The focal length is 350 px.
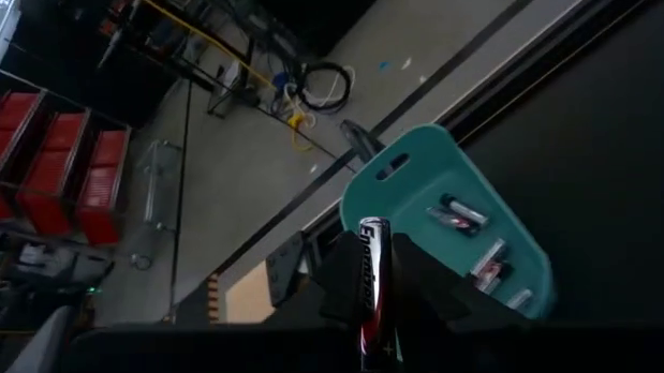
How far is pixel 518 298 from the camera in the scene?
0.221 metres

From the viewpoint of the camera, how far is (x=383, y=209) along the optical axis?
0.310m

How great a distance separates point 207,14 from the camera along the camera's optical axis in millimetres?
2619

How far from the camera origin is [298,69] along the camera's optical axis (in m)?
2.362

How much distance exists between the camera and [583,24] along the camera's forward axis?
25.6 centimetres

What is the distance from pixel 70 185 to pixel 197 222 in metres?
0.962

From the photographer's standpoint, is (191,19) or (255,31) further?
(191,19)

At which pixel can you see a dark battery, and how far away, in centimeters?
[374, 288], 9.0 centimeters

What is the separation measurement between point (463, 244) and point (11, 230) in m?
3.213

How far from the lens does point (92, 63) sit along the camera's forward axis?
2870 mm

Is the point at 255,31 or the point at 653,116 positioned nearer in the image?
the point at 653,116

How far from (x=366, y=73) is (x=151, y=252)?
228.8cm

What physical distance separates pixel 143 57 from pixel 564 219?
340.6 centimetres

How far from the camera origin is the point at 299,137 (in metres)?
2.068

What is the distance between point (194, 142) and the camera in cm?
332.7

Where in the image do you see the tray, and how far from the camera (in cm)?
(453,223), 27.2 cm

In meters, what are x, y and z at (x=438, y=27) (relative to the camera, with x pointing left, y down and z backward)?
(-0.500, -0.751, -1.628)

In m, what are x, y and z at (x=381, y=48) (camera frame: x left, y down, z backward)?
(-0.266, -0.743, -1.873)
